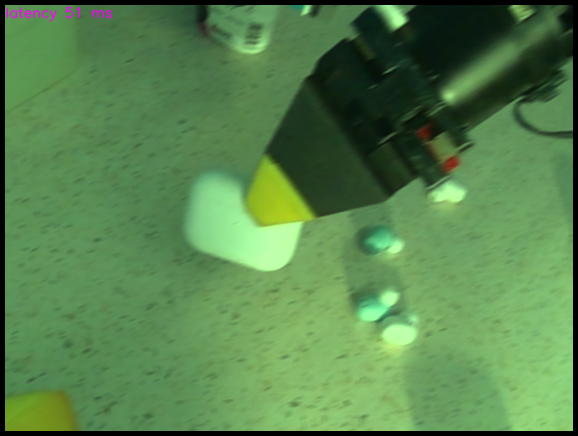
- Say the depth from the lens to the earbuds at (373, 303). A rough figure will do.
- 29 cm
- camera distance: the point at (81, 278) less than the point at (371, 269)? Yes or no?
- yes
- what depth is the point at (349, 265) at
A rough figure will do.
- 32 cm
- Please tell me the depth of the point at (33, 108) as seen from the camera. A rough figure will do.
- 34 cm
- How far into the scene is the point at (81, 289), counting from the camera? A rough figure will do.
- 28 cm
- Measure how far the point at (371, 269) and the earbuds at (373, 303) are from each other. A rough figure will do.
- 4 cm
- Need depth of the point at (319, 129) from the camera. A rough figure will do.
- 21 cm
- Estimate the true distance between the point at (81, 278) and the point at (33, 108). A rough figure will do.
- 13 cm
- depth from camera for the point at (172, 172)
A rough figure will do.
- 34 cm
